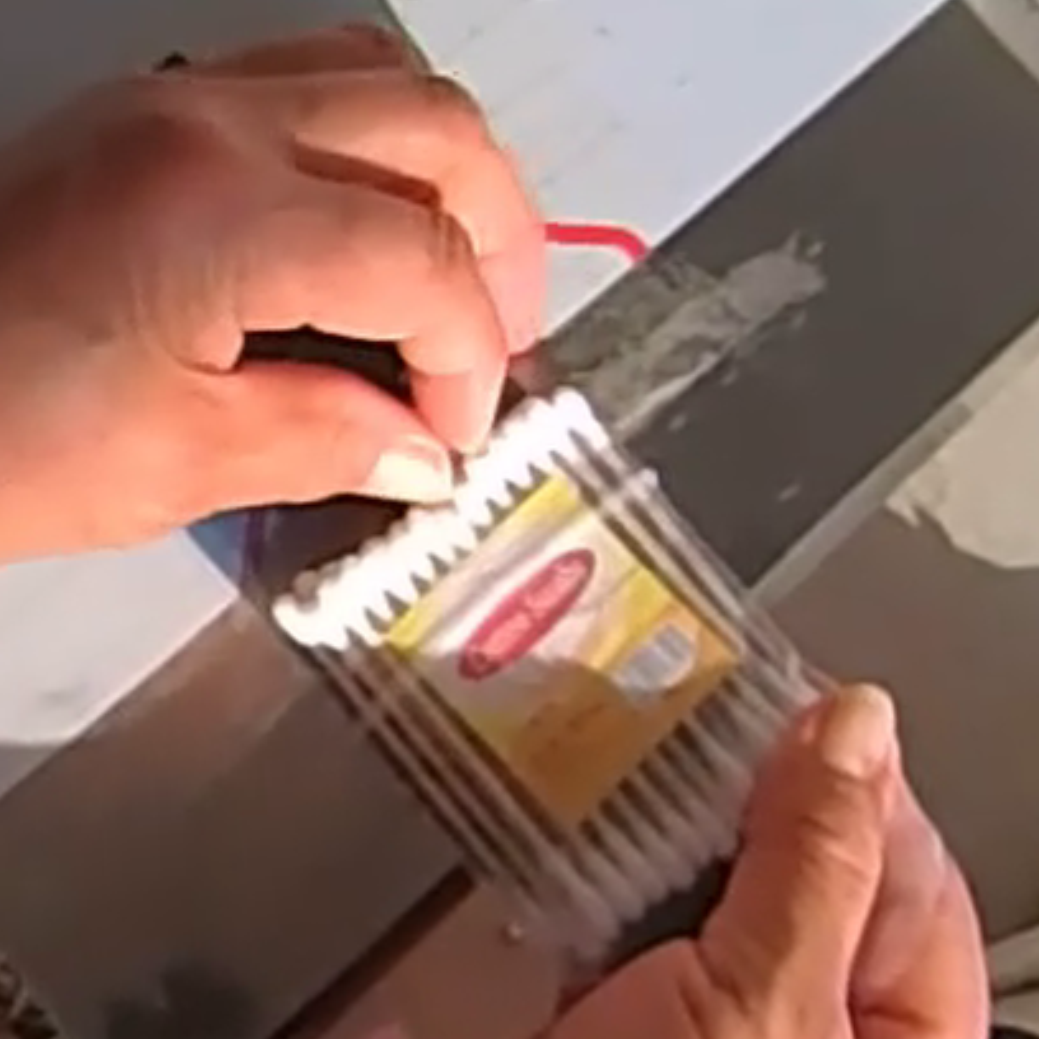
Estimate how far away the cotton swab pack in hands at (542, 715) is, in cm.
32.9
